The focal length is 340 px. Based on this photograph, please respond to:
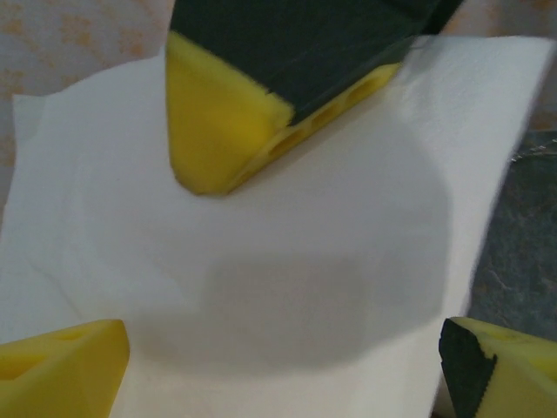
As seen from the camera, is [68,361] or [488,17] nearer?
[68,361]

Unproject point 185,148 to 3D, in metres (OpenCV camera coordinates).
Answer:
(-0.023, -0.016, 0.088)

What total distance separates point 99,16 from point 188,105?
65.0 centimetres

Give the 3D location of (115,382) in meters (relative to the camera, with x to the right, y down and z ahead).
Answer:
(-0.043, 0.047, 0.093)

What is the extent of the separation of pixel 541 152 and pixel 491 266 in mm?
252

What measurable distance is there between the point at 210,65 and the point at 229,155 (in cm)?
2.0

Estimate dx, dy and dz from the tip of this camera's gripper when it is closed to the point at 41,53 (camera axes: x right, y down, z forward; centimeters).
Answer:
(-36.1, -27.6, 43.0)

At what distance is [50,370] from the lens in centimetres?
6.8

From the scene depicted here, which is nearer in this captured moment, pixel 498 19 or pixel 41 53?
pixel 41 53

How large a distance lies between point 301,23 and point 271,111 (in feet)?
0.07

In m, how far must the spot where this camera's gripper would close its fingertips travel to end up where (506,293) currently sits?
0.53

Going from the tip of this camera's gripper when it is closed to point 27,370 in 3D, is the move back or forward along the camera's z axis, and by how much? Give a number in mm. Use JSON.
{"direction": "back", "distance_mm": 26}

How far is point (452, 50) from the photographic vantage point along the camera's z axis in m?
0.11

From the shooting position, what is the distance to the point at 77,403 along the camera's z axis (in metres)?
0.08

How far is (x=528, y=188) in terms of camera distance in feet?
1.90

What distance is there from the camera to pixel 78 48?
1.841ft

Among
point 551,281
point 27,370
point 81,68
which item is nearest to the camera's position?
point 27,370

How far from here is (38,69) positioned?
0.52m

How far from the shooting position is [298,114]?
0.07 metres

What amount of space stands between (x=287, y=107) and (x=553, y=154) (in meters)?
0.72

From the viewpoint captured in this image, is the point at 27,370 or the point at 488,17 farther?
the point at 488,17

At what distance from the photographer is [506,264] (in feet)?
1.70

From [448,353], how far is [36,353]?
98 millimetres

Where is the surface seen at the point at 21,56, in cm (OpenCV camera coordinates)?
(-37.6, -22.9, 50.5)

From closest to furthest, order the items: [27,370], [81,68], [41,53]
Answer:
1. [27,370]
2. [41,53]
3. [81,68]

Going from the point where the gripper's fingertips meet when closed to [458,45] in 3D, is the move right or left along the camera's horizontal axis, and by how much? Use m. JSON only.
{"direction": "right", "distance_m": 0.058}

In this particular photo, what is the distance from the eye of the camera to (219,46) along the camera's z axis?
73 mm
